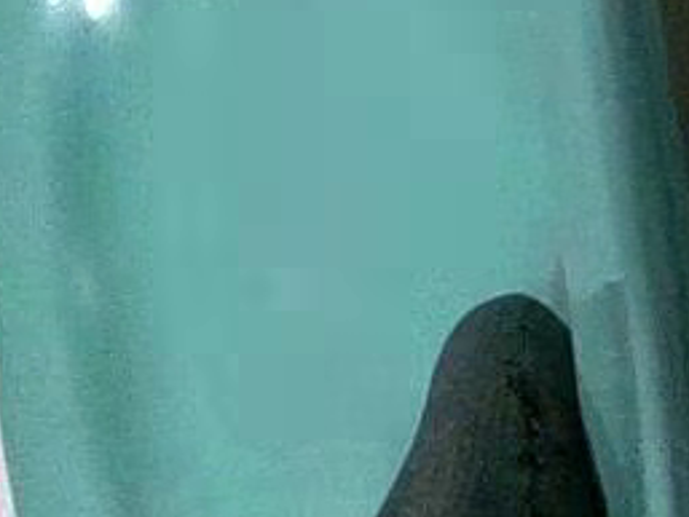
[INFO] less depth (the surface at (89, 57) vs the surface at (457, 360)): the surface at (457, 360)
[INFO] the surface at (132, 454) distance from the surface at (89, 57): 7.4 cm
[INFO] range to the surface at (54, 52): 20.9 cm
[INFO] direct distance the surface at (344, 108)–the surface at (457, 360): 5.8 cm
[INFO] viewer distance to the surface at (20, 314): 22.2 cm
